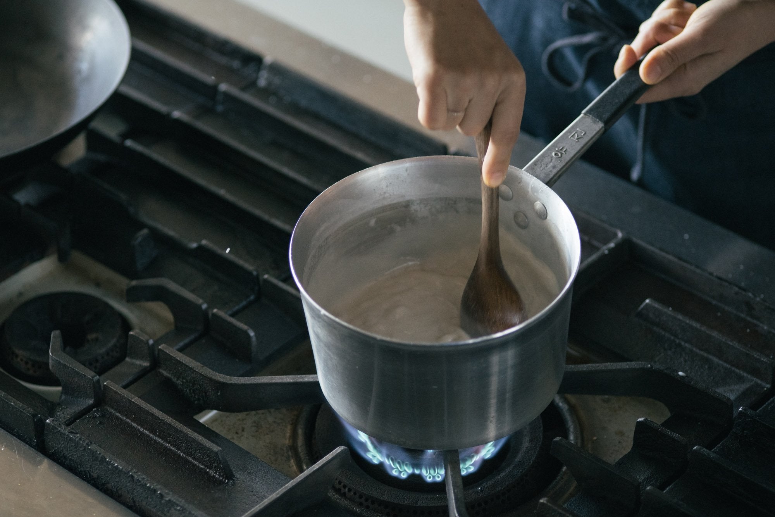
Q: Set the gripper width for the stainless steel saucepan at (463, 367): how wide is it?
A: The stainless steel saucepan at (463, 367): about 18.6 cm.
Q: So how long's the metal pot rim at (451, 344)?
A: Estimated 15.8 cm.
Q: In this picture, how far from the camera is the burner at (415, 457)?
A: The depth is 90.4 cm.
